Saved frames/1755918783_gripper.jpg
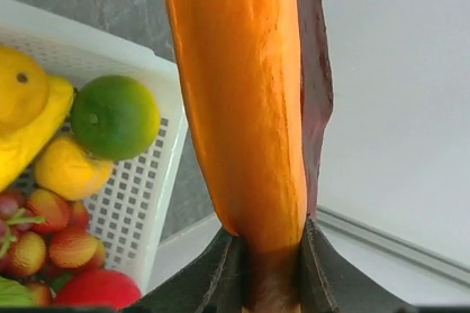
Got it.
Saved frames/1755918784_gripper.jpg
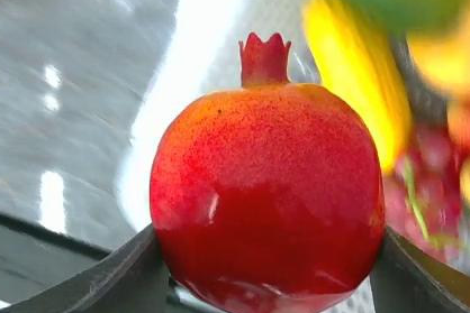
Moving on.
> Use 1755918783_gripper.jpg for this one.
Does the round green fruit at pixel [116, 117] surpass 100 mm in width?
No.
